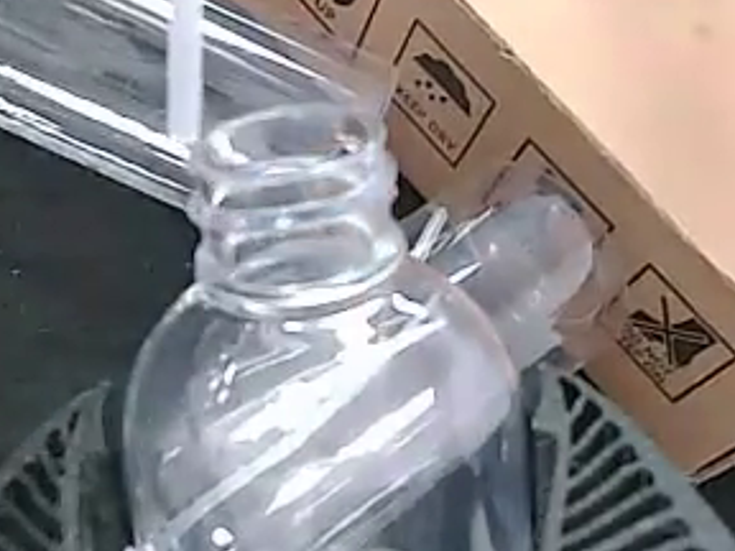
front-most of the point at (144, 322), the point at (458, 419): the point at (458, 419)
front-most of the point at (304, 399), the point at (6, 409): the point at (304, 399)
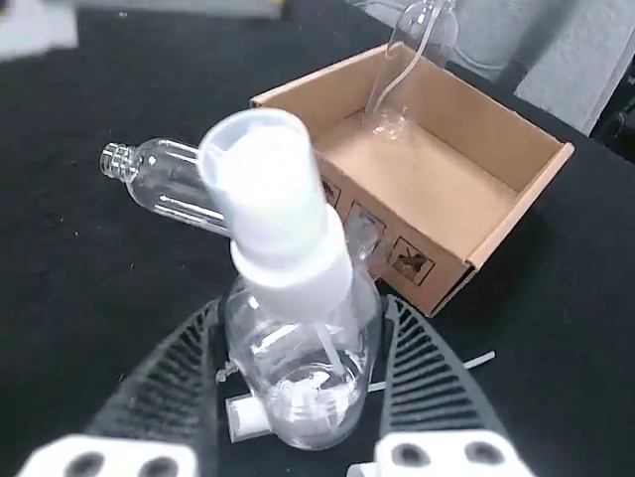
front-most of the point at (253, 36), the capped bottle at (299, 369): the capped bottle at (299, 369)
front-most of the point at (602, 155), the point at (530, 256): the point at (530, 256)
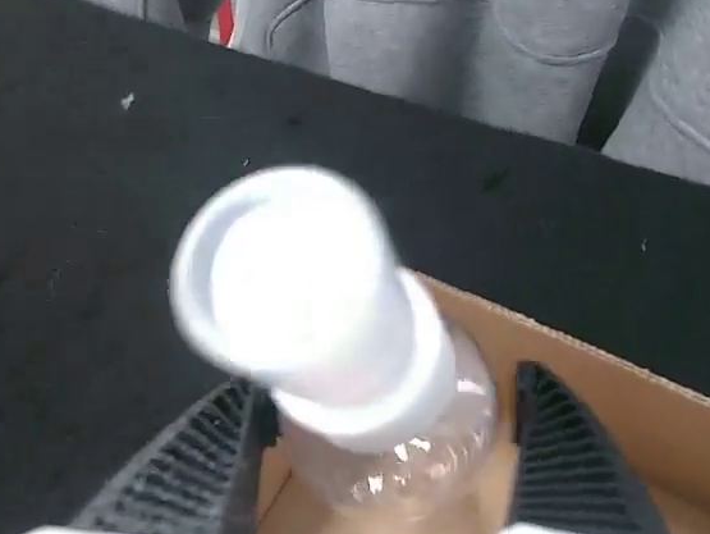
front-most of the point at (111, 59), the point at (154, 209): the point at (154, 209)
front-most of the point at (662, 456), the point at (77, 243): the point at (662, 456)
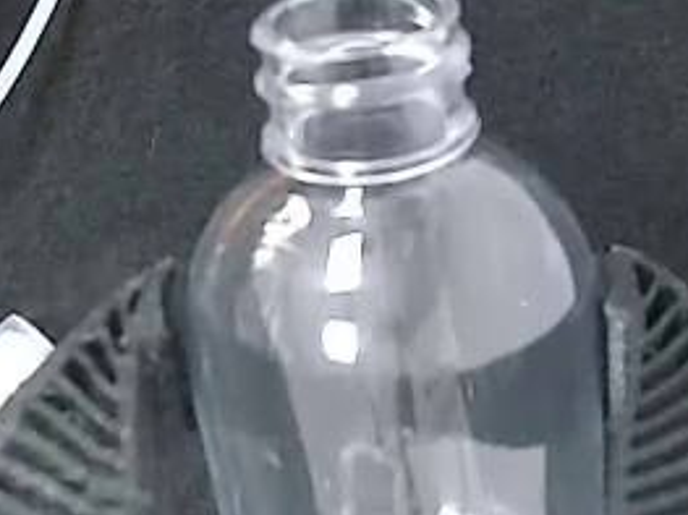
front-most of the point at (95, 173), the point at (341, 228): the point at (341, 228)
